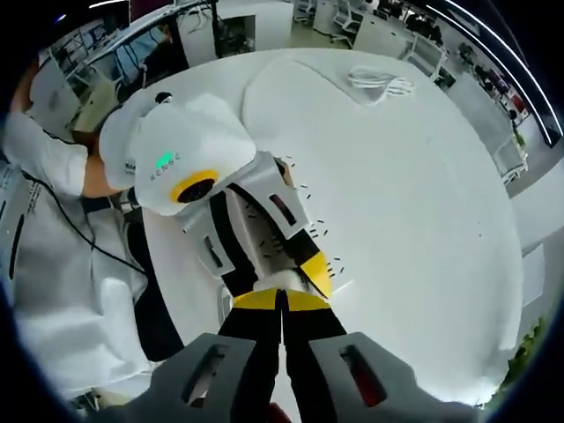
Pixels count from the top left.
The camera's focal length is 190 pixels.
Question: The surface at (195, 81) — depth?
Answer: 0.324 meters

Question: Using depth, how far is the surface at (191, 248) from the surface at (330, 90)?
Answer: 0.396 meters

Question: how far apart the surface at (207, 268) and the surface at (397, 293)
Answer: 0.242 meters

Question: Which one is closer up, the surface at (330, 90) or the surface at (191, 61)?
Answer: the surface at (330, 90)

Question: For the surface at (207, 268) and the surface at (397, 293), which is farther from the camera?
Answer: the surface at (397, 293)

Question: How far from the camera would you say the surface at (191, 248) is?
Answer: 0.206 meters

